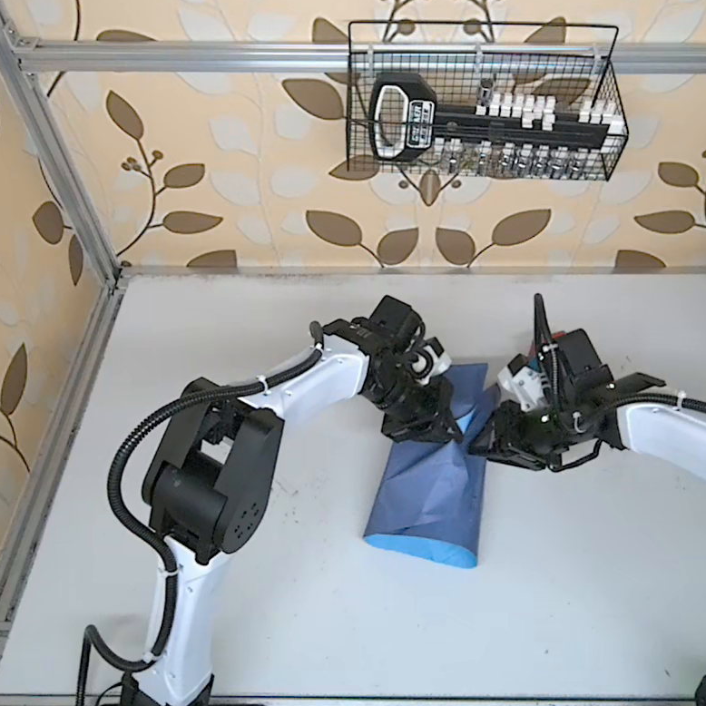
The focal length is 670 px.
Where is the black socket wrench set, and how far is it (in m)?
(504, 134), 0.847 m
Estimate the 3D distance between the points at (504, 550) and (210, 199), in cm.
73.3
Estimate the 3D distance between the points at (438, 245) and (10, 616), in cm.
86.5
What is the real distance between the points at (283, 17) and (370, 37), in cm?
12.2
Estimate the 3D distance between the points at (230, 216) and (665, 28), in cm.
73.7
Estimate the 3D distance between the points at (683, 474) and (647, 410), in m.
0.066
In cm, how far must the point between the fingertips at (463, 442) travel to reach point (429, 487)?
9.0
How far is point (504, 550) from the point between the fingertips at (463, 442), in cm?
15.3
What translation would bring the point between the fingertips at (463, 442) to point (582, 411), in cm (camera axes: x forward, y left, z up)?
-21.7, -10.0, 6.6
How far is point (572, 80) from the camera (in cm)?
94.1
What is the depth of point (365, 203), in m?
1.143
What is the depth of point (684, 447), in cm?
59.5
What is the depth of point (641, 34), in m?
0.919
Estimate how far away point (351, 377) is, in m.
0.695
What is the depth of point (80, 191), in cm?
112.2
